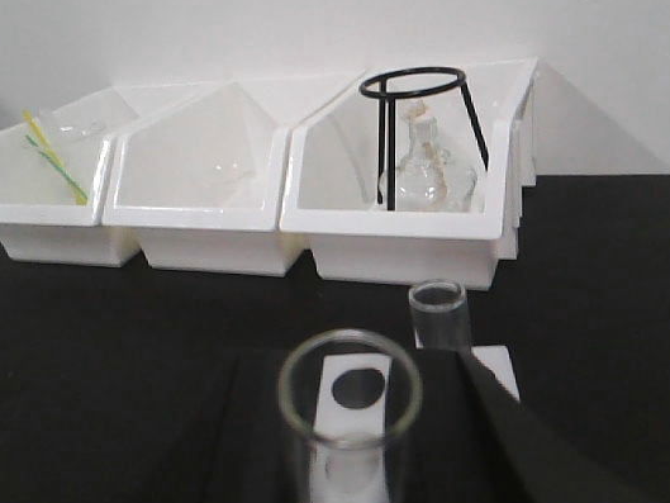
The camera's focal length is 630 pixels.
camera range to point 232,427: 95 millimeters
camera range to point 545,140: 579 millimeters
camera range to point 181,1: 641 millimeters
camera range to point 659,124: 538 millimeters
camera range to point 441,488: 81 millimeters
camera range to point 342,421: 112 millimeters
